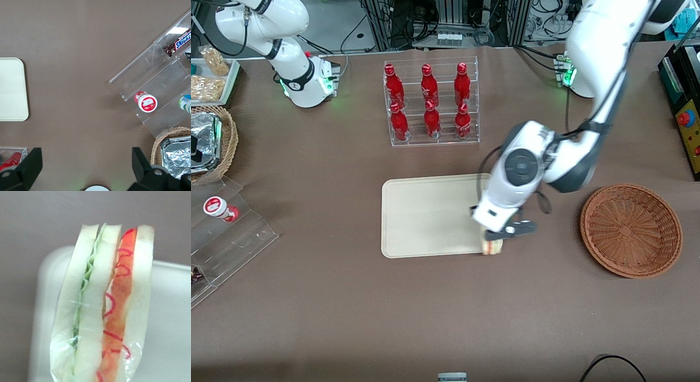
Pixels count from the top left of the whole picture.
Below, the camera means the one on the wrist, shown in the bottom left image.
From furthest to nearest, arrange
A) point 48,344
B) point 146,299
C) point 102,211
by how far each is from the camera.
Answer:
point 48,344 > point 102,211 > point 146,299

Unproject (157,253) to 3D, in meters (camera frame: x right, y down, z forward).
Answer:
(0.065, -0.034, 0.278)

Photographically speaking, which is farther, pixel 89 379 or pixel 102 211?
pixel 102 211

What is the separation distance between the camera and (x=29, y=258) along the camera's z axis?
280 mm

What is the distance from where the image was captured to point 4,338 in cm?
29.4

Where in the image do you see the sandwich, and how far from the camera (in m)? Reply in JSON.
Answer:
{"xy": [104, 335], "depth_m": 0.128}

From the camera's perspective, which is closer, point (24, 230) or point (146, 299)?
point (146, 299)

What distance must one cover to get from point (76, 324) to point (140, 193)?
18.4 centimetres

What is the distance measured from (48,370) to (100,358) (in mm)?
195

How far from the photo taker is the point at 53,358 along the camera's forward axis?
0.433 feet

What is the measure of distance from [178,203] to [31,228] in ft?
0.494

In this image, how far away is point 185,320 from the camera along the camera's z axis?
288 millimetres

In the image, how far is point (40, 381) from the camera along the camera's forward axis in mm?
300

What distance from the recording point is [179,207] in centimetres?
27.0

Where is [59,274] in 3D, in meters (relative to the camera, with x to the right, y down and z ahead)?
(-0.037, -0.012, 0.279)

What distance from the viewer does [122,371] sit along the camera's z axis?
123mm

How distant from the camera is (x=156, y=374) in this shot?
29.9 centimetres

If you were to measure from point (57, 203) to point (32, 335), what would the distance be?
5.53 inches
